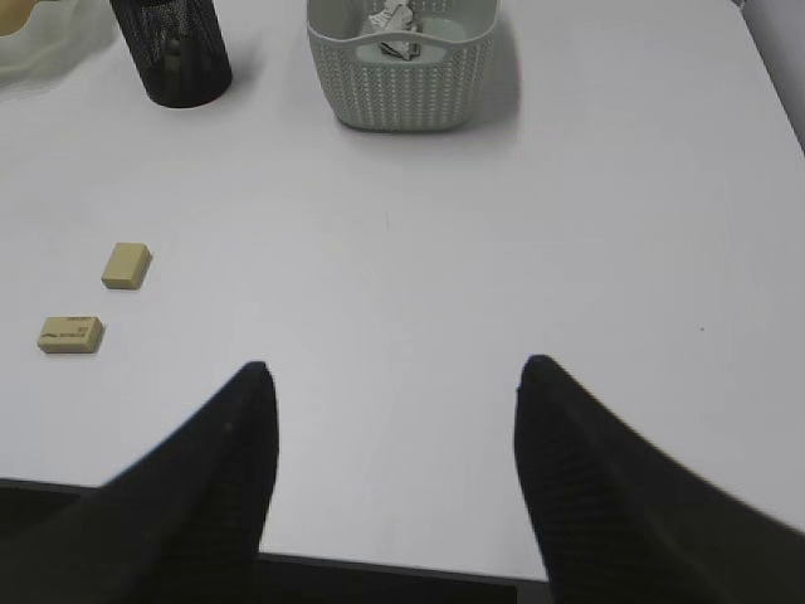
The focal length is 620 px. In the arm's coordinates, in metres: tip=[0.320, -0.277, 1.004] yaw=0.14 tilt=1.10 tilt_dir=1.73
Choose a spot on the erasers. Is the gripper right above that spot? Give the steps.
Erasers: at (71, 335)
Going straight down, the gripper lands: below the picture
Offset right in the picture ≈ -0.208 m
Offset up in the picture ≈ 0.163 m
Picture right, in the arm's axes = (cos(yaw), sin(yaw)) = (cos(0.14), sin(0.14)) = (0.990, 0.140)
Picture up, in the arm's axes = (-sin(yaw), cos(yaw)) = (-0.140, 0.990)
Move = offset right × picture right + offset up × picture up = -0.208 × (0.990, 0.140) + 0.163 × (-0.140, 0.990) = (-0.229, 0.132) m
New position = tip + move = (0.320, -0.277) + (-0.229, 0.132) = (0.091, -0.145) m
Length of the move = √((-0.229)² + 0.132²) = 0.264 m
Lined up (within 0.02 m)? 0.264 ≥ 0.02, so no
